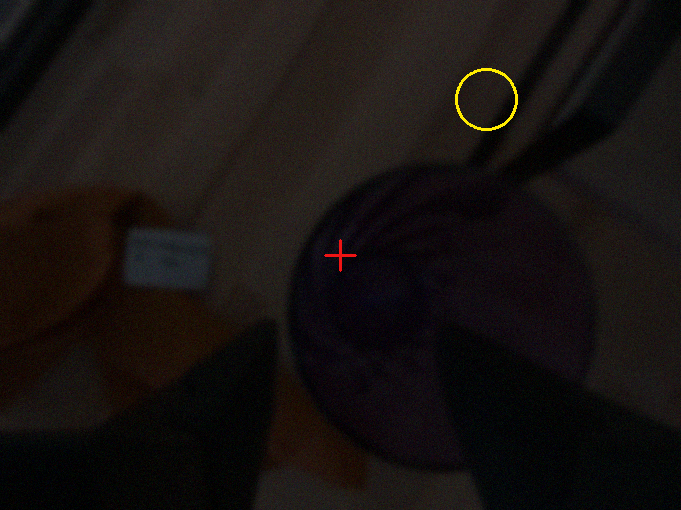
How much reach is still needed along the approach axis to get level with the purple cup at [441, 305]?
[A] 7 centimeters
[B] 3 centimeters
[B]
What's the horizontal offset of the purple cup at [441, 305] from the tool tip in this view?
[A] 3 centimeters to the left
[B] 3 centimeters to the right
[B]
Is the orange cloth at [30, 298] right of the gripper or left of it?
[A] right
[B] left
[B]
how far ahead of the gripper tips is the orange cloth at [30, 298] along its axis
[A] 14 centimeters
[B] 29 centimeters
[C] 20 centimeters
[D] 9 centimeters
[A]
